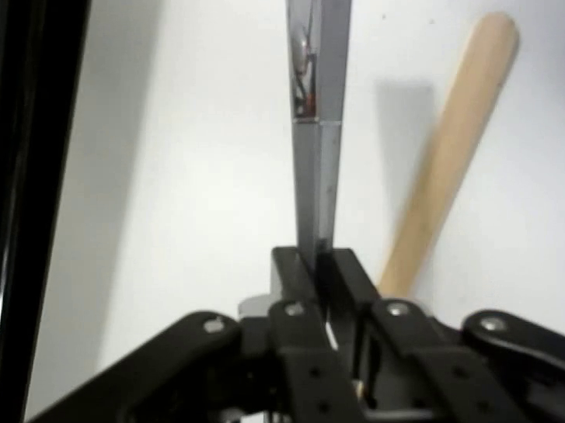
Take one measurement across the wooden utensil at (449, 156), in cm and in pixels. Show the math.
Actual span ≈ 1.7 cm
Opposite edges: (427, 147), (469, 164)
Span in pixels = √((469 - 427)² + (164 - 147)²) = 45 px
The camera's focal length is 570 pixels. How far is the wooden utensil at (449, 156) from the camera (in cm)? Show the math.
Depth = focal length · actual span / span in pixels = 570 · 1.7 / 45 = 21.5 cm
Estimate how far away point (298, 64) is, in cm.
15.5
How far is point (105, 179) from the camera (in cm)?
20.7
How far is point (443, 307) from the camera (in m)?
0.230
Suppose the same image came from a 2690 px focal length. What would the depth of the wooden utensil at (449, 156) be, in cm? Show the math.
Depth = focal length · actual span / span in pixels = 2690 · 1.7 / 45 = 101.6 cm
